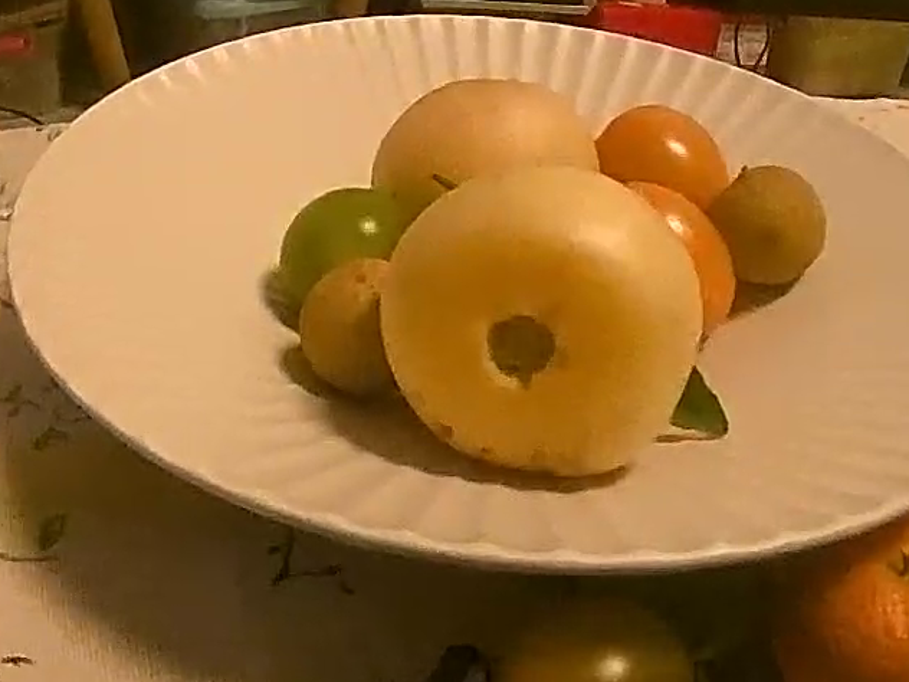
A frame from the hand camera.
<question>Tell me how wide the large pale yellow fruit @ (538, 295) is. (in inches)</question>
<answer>About 2.0 inches</answer>
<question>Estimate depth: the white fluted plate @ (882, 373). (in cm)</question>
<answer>About 21.1 centimetres</answer>
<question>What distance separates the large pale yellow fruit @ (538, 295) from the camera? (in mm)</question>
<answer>About 159 millimetres</answer>
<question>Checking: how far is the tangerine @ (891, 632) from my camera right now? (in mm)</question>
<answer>About 160 millimetres</answer>
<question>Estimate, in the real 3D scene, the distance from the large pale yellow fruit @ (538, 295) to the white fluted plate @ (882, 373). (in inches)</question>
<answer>About 3.3 inches</answer>
